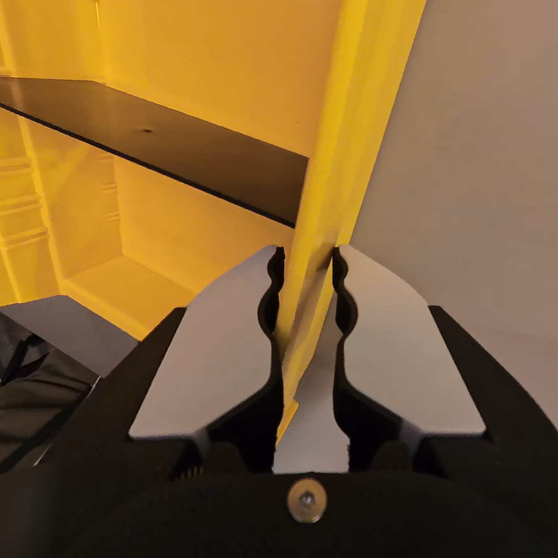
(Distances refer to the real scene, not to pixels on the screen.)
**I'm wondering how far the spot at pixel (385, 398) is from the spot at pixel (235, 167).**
roughly 110 millimeters

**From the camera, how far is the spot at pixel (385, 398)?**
roughly 68 millimeters

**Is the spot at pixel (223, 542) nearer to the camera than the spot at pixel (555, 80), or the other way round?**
the spot at pixel (223, 542)

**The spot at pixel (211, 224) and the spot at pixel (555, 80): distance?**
roughly 186 millimeters

